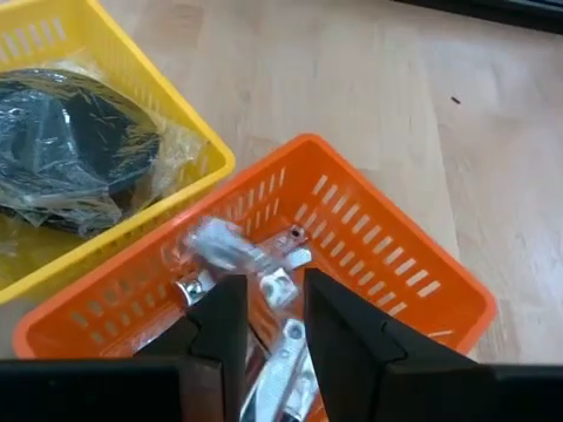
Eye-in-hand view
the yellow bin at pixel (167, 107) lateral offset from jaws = left: 4.6 cm
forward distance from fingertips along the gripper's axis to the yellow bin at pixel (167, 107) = 9.8 cm
